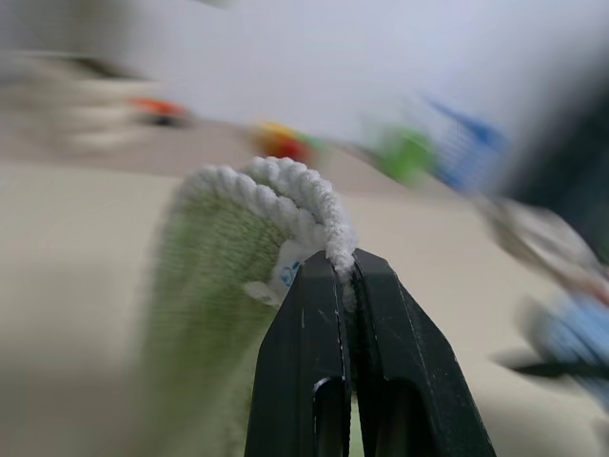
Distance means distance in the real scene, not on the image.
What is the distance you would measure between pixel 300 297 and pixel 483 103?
94.2 centimetres

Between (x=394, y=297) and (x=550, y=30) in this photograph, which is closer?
(x=394, y=297)

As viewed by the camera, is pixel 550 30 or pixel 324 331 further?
pixel 550 30

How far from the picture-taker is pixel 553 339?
40.7 cm

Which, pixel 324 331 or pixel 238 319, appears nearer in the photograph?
pixel 324 331

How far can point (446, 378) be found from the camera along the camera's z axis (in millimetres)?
60

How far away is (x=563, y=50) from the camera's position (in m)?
0.852

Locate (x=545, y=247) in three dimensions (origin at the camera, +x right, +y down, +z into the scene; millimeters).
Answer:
(403, 28, 622)

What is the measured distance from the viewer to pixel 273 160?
0.382 ft

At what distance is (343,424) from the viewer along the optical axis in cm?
6.2

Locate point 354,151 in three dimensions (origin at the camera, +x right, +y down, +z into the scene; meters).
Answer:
(0.104, -0.163, 0.785)

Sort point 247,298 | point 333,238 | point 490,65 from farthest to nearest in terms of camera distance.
1. point 490,65
2. point 247,298
3. point 333,238

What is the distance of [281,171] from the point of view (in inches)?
4.50

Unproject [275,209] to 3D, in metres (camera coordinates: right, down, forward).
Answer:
(-0.008, -0.006, 0.109)

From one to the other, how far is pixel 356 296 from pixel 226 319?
2.43 inches

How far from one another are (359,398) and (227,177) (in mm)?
73

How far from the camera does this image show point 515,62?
82.6 cm

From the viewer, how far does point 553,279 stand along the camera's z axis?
2.010 ft

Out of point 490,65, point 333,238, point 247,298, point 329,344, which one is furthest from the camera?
point 490,65

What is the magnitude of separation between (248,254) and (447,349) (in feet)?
0.228

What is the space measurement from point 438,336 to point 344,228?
3.5cm

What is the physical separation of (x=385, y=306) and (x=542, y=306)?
21.51 inches

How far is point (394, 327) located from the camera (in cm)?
6.6
